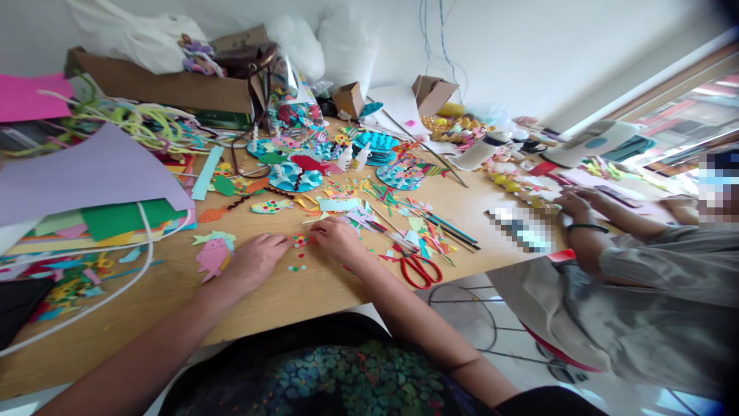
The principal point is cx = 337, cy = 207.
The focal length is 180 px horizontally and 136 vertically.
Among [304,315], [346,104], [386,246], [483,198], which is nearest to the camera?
[304,315]

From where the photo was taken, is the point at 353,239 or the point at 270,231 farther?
the point at 270,231

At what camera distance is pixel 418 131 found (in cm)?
82.8

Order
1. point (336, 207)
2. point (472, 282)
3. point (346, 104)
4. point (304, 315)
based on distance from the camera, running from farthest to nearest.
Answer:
point (472, 282), point (346, 104), point (336, 207), point (304, 315)

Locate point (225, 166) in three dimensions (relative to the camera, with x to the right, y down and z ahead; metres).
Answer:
(-0.265, -0.128, 0.429)

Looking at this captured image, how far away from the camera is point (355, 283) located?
301 millimetres

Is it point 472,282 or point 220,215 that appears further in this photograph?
point 472,282

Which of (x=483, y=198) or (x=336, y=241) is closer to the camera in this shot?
(x=336, y=241)

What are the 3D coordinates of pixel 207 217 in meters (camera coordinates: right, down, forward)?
(-0.246, 0.025, 0.343)

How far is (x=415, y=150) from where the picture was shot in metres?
0.745

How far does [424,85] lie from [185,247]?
3.984 ft

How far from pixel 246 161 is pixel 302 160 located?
0.193 meters

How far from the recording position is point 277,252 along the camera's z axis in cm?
27.0

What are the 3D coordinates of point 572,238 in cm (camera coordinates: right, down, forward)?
(66.2, 11.9, 51.0)

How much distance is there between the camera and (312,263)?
31.7 centimetres

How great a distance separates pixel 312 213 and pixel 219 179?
229 mm

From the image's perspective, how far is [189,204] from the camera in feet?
1.116

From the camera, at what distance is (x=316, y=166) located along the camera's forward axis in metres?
0.380

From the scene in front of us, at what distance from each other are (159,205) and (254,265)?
0.250 meters

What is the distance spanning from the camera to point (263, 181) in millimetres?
429

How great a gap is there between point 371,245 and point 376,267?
103 millimetres

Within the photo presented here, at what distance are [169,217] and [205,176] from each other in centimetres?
13.8

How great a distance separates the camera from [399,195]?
0.499 metres
